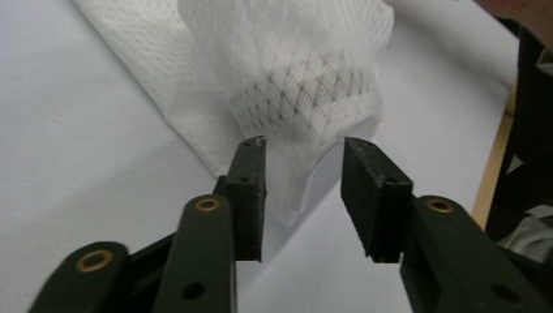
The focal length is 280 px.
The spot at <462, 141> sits 25.8 centimetres from the camera.
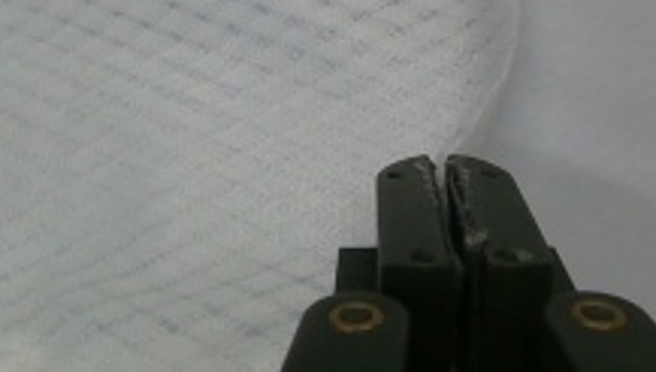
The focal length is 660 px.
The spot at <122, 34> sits 16.3 centimetres from the camera.
